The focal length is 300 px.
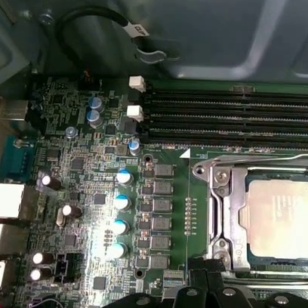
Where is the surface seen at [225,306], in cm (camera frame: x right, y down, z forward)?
(2.4, 5.2, 9.9)

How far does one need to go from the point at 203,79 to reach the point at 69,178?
4.24 inches

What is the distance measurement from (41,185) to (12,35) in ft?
0.279

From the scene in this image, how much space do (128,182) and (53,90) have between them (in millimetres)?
84

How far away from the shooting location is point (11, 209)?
0.503 feet

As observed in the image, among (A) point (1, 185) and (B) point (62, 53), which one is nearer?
(A) point (1, 185)

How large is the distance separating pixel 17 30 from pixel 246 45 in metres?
0.120

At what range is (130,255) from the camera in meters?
0.169

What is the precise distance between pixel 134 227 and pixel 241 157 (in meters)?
0.076

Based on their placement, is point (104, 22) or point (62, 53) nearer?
point (104, 22)

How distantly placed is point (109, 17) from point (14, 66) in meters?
0.053

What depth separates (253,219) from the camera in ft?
0.530

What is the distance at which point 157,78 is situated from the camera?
0.202 meters

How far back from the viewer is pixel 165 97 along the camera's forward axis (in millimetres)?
194

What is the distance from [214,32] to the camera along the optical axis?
0.164m

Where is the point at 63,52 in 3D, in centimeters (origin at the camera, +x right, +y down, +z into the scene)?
(-5.1, -5.7, 17.5)

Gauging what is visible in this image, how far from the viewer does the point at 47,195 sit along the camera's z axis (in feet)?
0.604

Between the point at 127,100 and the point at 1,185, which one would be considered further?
the point at 127,100

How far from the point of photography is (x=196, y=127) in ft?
0.612

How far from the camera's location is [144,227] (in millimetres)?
171

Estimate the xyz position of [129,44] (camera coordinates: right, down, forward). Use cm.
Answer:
(-1.4, -6.3, 17.5)
